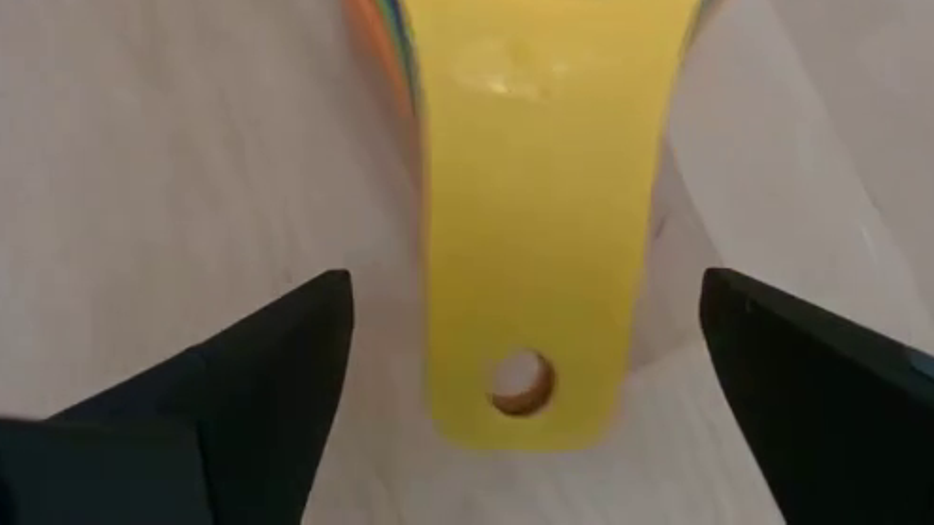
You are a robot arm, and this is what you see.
How far apart are the jaw tips and the yellow cup at (534, 206)? I need it in centimetres. Format: JSON Answer: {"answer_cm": 2.7}
